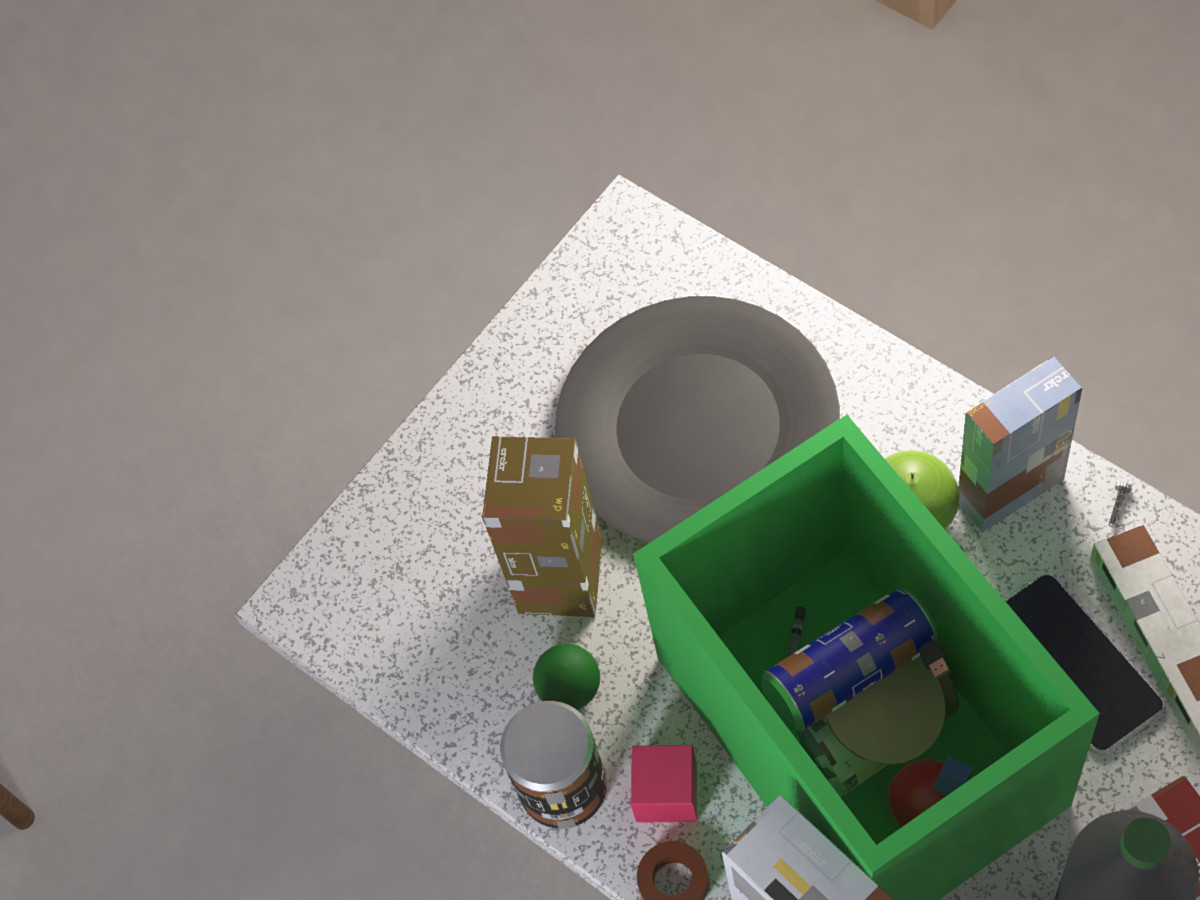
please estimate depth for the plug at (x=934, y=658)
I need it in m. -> 1.60 m
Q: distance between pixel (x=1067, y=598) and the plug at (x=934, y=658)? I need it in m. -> 0.22 m
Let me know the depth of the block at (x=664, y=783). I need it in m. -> 1.69 m
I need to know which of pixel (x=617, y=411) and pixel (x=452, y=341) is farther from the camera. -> Pixel (x=452, y=341)
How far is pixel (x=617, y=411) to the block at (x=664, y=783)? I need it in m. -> 0.37 m
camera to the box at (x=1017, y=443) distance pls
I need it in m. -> 1.69 m
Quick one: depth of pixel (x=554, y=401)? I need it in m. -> 1.91 m
